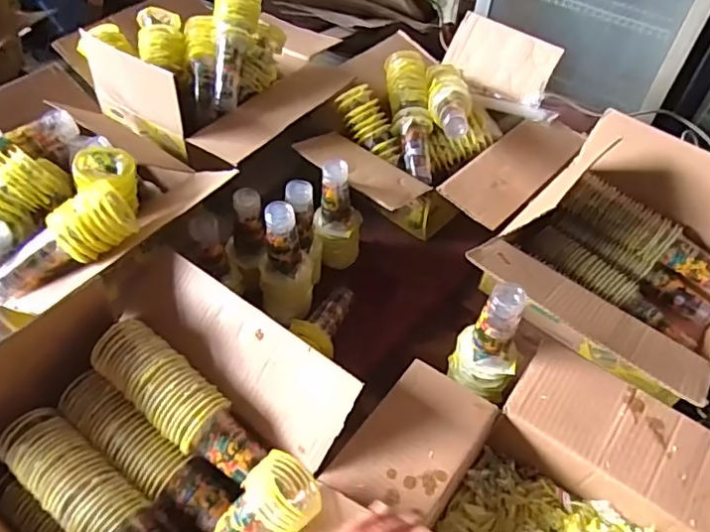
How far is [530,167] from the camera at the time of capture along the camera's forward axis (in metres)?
1.01

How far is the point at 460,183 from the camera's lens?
3.081ft

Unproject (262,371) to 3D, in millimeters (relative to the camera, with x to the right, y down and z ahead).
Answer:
(-110, 125, 656)

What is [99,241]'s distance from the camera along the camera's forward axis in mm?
684

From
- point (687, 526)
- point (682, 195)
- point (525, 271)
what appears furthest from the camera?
point (682, 195)

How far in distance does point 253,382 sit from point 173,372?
9.2cm

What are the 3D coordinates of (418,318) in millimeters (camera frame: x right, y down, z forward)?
(102, 84, 893)

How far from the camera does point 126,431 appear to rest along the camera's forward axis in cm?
63.4

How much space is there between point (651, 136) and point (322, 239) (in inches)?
21.89

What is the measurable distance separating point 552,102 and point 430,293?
0.63 meters

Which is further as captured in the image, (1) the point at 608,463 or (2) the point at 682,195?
(2) the point at 682,195

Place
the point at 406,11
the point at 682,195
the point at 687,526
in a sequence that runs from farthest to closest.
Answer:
the point at 406,11, the point at 682,195, the point at 687,526

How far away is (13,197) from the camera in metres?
0.71

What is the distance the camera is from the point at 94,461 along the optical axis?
24.15 inches

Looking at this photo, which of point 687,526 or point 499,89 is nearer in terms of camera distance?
point 687,526

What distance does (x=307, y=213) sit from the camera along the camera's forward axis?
84.0cm

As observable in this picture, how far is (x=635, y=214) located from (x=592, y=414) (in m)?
0.38

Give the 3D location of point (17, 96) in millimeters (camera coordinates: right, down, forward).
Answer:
(-555, -278, 902)

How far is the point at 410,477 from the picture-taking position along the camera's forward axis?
2.019 feet

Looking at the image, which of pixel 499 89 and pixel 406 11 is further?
pixel 406 11

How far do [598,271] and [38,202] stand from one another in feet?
2.76

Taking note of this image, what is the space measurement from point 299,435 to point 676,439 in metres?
0.44

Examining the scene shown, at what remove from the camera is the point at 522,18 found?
1.40 metres
